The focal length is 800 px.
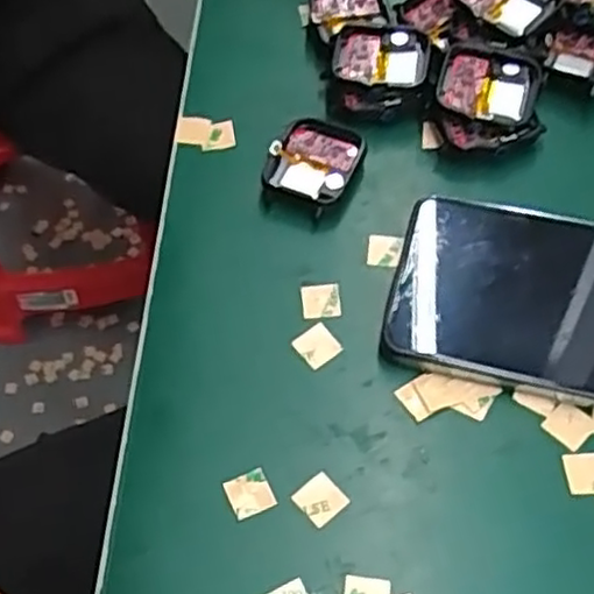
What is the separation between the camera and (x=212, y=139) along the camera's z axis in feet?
1.229

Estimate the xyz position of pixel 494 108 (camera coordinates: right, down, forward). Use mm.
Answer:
(85, -81, 357)

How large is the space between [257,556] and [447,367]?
0.100 meters

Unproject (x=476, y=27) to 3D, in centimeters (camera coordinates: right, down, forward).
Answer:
(8.2, -12.2, 37.8)

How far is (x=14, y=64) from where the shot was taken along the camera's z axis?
733 millimetres

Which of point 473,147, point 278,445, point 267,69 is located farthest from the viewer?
point 267,69

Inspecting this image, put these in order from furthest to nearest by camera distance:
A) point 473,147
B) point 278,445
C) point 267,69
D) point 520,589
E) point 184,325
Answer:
point 267,69, point 473,147, point 184,325, point 278,445, point 520,589

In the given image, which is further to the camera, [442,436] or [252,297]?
[252,297]

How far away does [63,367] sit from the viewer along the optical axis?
1116 millimetres

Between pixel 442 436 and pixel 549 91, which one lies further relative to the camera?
pixel 549 91

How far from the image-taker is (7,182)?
1.266m

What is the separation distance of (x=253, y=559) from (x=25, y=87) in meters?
0.581

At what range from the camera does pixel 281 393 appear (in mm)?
308

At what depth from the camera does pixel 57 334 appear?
3.742 ft

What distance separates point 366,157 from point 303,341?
3.77 inches

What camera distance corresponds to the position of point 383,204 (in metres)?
0.353

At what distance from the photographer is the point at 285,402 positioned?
30.5cm

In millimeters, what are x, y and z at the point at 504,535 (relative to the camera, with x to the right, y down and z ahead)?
(73, 84, 277)

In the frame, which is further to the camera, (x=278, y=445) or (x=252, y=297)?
(x=252, y=297)

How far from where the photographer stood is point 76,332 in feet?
3.748

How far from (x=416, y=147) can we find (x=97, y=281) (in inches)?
29.92

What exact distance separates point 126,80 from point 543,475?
1.846ft

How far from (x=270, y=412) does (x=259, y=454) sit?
0.018m
